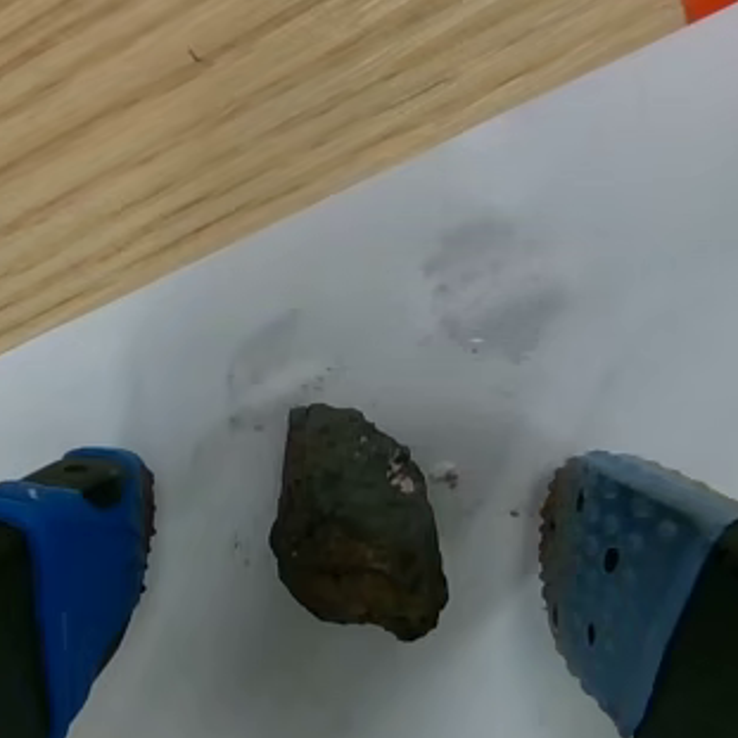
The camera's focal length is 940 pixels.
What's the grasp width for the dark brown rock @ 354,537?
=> 1.9 cm
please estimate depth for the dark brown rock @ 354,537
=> 10.4 cm
